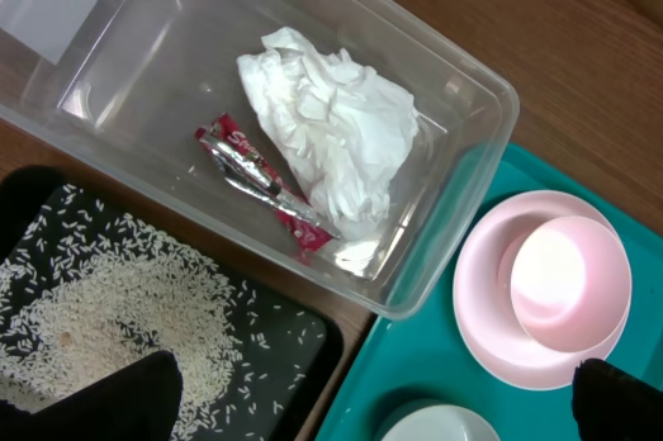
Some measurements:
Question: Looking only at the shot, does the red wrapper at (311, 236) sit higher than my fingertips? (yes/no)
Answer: yes

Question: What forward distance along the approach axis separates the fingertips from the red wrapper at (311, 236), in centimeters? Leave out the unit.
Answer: 23.2

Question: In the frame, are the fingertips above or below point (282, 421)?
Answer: above

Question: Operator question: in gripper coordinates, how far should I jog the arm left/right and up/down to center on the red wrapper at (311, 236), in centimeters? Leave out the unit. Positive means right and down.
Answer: (-5.7, 8.3)

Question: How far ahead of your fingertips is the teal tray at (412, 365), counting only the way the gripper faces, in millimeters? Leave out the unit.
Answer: 213

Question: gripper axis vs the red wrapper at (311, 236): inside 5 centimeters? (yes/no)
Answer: no

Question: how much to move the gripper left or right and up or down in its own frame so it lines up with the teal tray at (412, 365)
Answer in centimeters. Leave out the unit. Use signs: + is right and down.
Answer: (3.0, 20.5)

